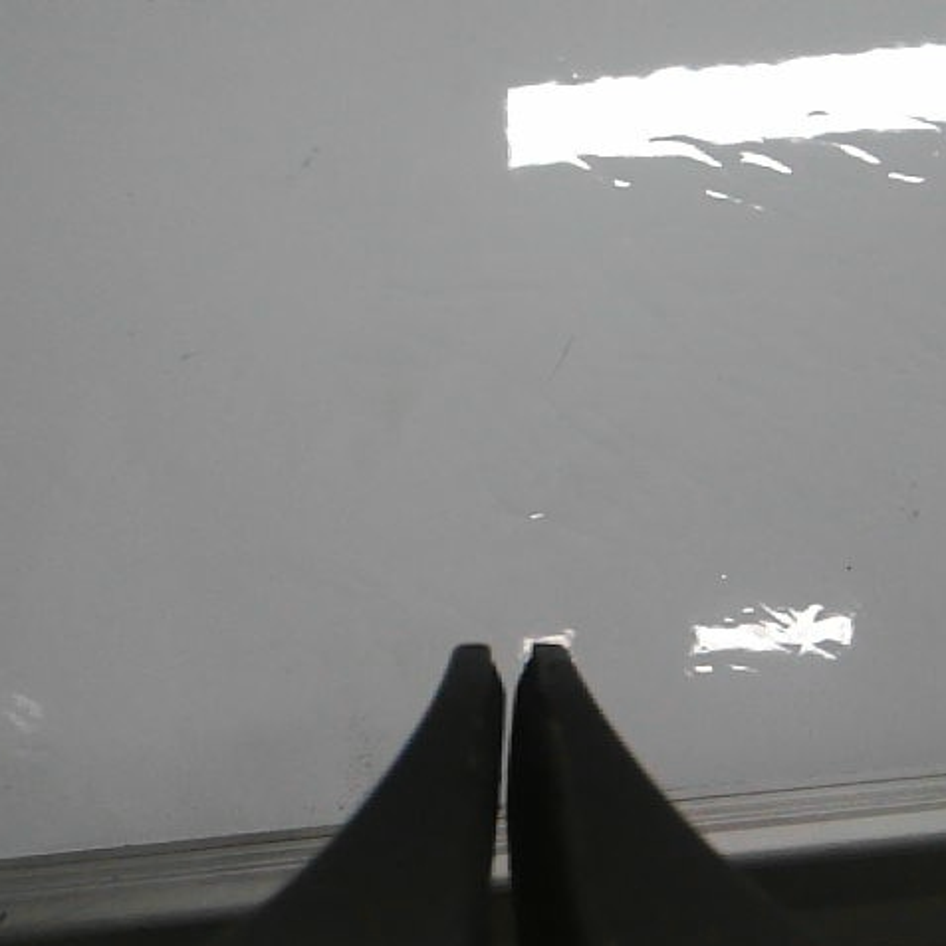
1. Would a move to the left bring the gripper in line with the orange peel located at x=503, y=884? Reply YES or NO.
not found
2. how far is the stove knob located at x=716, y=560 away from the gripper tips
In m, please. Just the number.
stove knob not visible
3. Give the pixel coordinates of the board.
x=367, y=355
